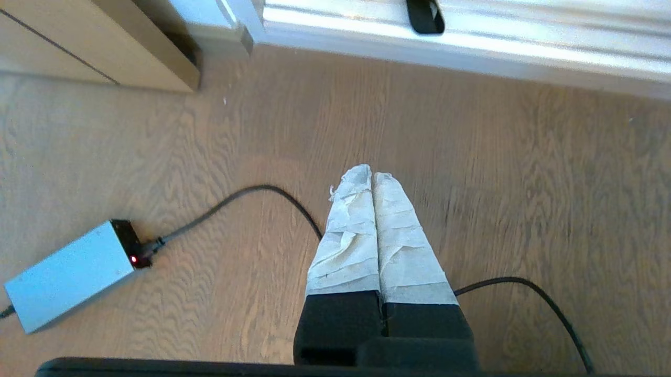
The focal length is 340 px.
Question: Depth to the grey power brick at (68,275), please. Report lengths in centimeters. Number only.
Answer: 60.1

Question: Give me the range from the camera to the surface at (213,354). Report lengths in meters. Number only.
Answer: 0.623

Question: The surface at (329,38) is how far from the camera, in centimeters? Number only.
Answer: 64.3

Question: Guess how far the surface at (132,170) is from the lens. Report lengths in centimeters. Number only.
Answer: 67.0

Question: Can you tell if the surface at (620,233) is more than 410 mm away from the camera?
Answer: yes

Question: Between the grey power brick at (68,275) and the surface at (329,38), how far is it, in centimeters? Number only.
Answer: 64.6

